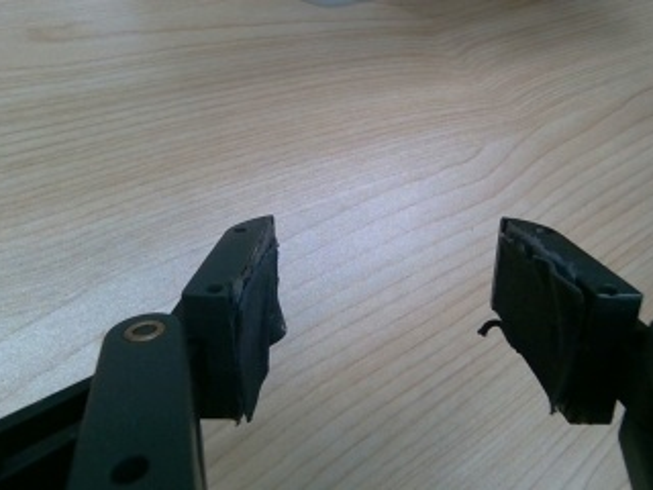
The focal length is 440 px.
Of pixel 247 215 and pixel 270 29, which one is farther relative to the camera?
pixel 270 29

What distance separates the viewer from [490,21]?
228 mm

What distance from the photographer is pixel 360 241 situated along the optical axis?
158 millimetres

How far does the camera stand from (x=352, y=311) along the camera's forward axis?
5.82 inches

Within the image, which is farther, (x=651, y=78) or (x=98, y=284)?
(x=651, y=78)

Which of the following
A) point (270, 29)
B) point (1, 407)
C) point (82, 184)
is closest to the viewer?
point (1, 407)

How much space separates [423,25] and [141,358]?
206mm

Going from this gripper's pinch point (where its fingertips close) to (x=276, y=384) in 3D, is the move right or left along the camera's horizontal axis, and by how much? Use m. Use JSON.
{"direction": "left", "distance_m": 0.029}

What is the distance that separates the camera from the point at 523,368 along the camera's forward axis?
157mm

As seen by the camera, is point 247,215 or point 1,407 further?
point 247,215

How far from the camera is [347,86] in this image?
0.184 metres

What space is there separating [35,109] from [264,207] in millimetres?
78

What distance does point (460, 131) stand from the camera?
0.192 m

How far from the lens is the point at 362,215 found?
0.534 feet

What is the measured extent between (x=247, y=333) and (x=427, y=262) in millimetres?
100

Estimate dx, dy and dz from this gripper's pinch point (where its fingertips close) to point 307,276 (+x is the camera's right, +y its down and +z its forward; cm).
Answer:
(-2.0, 0.9, 3.7)

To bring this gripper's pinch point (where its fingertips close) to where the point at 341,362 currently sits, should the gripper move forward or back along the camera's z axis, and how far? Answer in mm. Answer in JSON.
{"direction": "forward", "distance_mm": 29}

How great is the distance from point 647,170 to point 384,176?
150mm

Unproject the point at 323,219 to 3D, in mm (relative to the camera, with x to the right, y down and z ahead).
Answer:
(-1, -9, 158)

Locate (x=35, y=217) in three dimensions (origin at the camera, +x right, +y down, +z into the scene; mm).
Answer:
(-85, -8, 132)

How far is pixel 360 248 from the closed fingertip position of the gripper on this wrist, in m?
0.046

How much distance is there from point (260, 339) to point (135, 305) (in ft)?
0.206

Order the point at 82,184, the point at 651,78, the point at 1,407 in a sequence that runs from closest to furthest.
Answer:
the point at 1,407, the point at 82,184, the point at 651,78

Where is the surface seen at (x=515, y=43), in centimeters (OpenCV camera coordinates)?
(9.9, -10.5, 22.7)

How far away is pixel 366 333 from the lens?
0.480 feet

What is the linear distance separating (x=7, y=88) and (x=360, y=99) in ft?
0.402

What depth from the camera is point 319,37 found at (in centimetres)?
18.9
